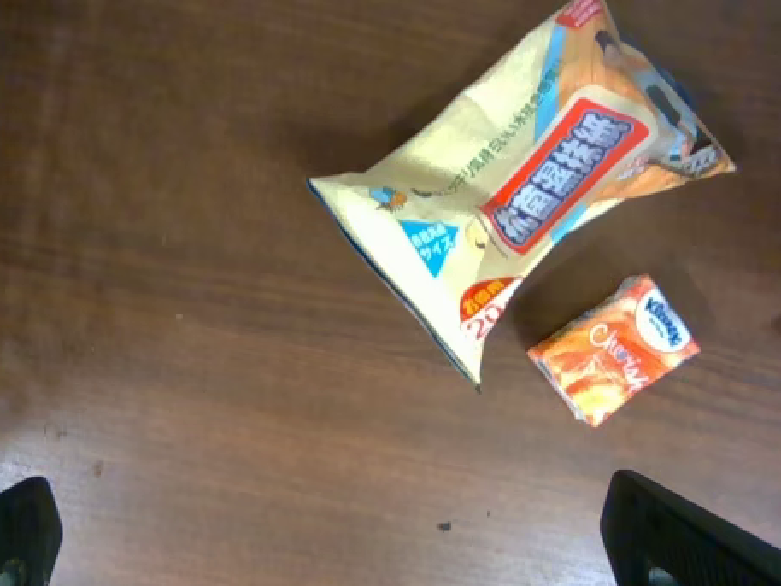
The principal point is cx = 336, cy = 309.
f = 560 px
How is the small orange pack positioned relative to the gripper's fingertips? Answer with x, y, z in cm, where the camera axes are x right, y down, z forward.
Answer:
(15.9, -1.6, 20.2)
